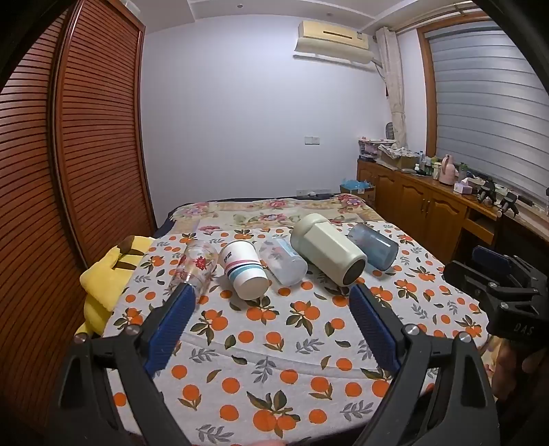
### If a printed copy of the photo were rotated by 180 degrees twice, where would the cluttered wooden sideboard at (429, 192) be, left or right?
Right

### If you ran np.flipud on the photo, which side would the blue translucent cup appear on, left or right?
Right

